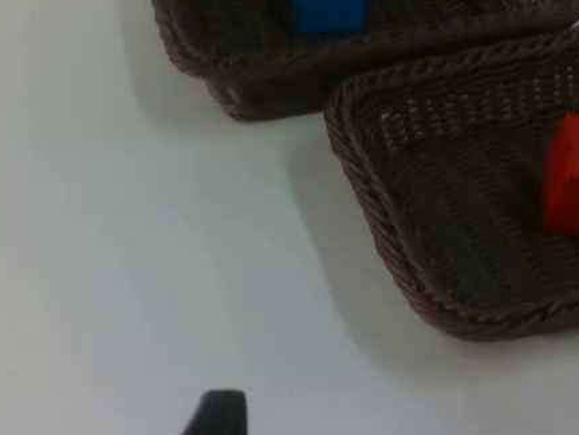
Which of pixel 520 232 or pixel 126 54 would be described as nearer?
pixel 520 232

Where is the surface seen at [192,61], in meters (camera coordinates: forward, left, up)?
(0.498, 0.059, 0.095)

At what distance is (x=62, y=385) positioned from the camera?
437 millimetres

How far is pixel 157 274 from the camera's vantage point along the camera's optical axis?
0.484 metres

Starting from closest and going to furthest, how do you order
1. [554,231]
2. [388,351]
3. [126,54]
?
[388,351], [554,231], [126,54]

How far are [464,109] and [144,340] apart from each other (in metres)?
0.244

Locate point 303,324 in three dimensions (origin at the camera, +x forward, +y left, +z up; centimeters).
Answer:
(45.9, -0.8, -6.0)

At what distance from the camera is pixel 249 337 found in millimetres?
454

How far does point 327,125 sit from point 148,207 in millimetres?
127

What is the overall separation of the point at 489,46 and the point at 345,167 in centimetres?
13.6

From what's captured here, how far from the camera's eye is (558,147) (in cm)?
47.5

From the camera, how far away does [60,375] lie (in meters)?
0.441

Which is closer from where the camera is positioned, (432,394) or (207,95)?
(432,394)

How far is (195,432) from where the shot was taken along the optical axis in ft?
0.329

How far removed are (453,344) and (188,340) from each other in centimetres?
14.5

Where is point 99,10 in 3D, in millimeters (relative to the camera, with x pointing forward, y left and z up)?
(651, 150, 164)

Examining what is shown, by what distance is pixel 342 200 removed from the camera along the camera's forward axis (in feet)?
1.699

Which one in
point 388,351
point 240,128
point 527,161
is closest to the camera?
point 388,351

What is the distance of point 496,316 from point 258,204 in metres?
0.181

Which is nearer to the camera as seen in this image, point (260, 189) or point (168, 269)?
point (168, 269)

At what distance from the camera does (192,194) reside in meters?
0.524

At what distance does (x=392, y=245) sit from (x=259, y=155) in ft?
0.514

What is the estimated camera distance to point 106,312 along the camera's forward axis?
1.532 feet
